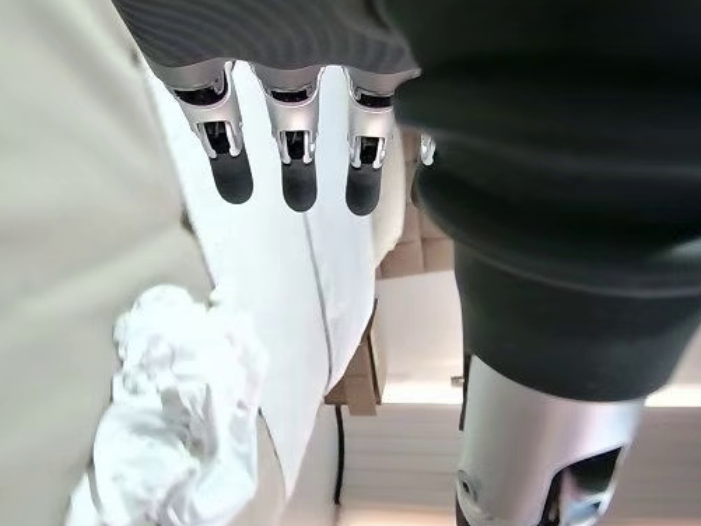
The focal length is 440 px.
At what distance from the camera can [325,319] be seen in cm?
100.5

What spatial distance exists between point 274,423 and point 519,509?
66.5 cm

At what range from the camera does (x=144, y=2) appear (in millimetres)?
80

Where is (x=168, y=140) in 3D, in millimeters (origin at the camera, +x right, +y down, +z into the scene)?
(-195, -131, 479)

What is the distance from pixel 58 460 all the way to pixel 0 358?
91 mm

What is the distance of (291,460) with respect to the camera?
0.757m

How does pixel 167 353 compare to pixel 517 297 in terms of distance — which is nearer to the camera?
pixel 517 297

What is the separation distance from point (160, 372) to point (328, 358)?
674mm

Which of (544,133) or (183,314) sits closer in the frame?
(544,133)

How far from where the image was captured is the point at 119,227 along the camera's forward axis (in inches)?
15.48

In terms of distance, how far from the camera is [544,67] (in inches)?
2.05

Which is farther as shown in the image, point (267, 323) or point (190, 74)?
point (267, 323)

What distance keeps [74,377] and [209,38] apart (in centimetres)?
33.4

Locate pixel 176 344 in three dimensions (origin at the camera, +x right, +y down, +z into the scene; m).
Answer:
(-0.162, 0.078, 0.402)

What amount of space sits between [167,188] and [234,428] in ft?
0.888

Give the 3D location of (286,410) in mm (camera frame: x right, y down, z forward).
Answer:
(-109, 257, 739)

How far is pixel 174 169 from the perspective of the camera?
19.00 inches

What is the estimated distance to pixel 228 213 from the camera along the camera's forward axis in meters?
0.592

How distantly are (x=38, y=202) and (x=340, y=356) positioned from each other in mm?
887

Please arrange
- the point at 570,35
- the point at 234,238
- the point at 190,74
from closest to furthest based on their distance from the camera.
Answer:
1. the point at 570,35
2. the point at 190,74
3. the point at 234,238

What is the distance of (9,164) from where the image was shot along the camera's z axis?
0.979 ft

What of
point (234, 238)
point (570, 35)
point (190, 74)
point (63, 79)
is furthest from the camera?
point (234, 238)

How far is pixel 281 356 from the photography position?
74.3cm
